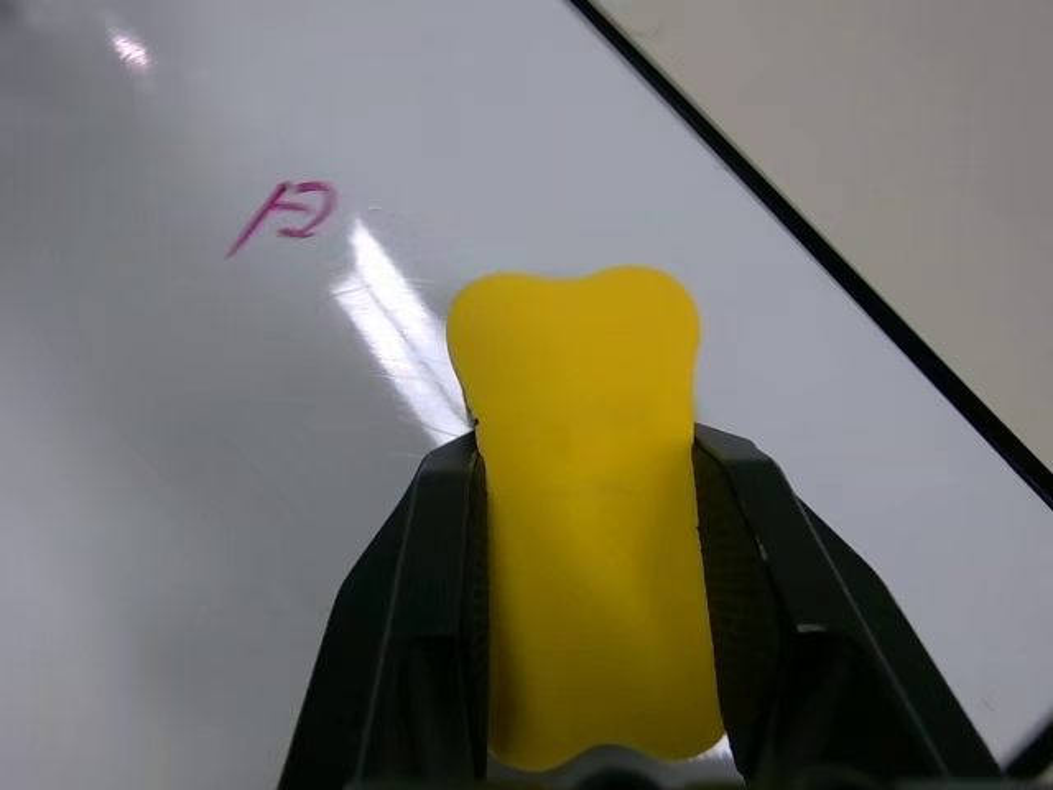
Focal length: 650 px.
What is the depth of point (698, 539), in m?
0.087
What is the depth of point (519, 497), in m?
0.088
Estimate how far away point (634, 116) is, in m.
0.137
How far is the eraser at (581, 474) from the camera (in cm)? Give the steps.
True size ≈ 6.6 cm
Endpoints: (570, 279), (598, 744)
Apparent size = √((598 - 570)² + (744 - 279)²) = 466 px
Depth = focal length · true size / apparent size = 650 · 6.6 / 466 = 9.2 cm
